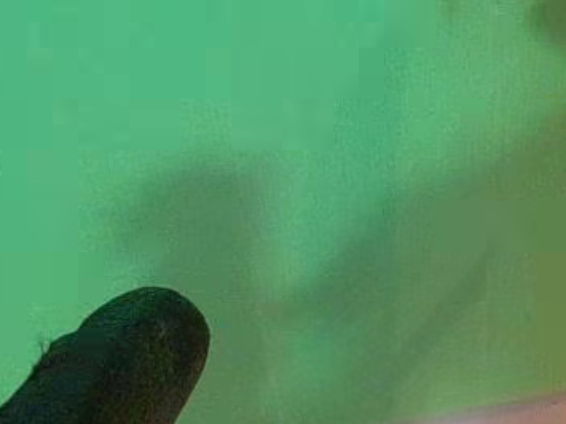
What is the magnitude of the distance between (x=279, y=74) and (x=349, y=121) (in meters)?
0.036

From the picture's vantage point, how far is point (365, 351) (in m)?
0.333

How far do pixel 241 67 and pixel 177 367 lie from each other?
18.5 cm

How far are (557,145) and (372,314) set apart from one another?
0.120 metres

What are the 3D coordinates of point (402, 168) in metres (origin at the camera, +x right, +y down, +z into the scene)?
(0.053, -0.019, 0.289)

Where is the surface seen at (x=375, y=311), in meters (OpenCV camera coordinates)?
(0.047, 0.050, 0.323)

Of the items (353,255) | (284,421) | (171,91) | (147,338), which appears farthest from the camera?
(284,421)

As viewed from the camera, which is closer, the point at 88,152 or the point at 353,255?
the point at 88,152

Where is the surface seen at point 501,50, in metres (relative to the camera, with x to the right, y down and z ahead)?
(0.091, -0.067, 0.271)

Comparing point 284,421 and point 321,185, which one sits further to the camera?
point 284,421

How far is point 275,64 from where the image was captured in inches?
10.27

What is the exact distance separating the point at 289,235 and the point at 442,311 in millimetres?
96

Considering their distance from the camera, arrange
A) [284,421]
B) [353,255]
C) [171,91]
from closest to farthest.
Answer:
[171,91], [353,255], [284,421]

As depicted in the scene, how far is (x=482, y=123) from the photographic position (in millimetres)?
285

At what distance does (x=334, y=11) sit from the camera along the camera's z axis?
25.5cm

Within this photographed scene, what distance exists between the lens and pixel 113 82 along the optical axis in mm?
255

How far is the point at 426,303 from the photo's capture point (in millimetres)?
325

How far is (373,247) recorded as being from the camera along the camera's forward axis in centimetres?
30.5

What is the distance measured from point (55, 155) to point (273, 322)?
124 mm

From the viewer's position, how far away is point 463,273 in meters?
0.321

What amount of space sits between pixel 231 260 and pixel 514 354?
0.173m

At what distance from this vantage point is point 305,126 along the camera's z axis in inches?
10.79

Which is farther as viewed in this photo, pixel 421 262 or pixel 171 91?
pixel 421 262
